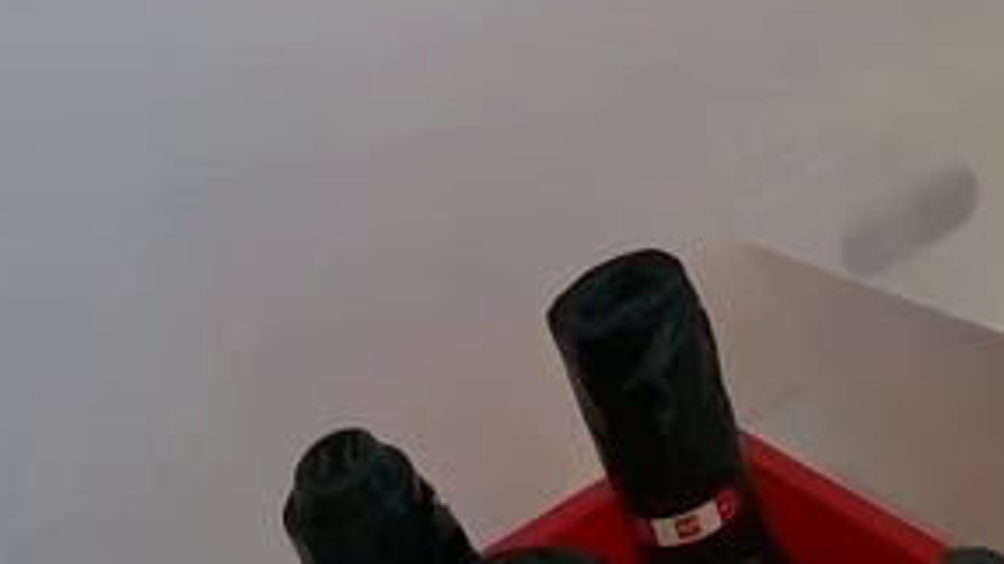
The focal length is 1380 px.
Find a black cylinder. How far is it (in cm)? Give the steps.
Location: (631, 324)
Opposite edges: (627, 513), (745, 468)
Apparent span = √((745 − 627)² + (513 − 468)²) = 126 px
Actual span ≈ 3.8 cm
Depth = focal length × actual span ÷ apparent span = 1380 × 3.8 ÷ 126 = 41.6 cm
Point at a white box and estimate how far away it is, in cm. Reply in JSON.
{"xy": [995, 278], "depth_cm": 62.6}
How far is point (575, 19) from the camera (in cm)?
55.5
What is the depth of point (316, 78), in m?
0.509
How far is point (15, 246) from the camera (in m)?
0.468
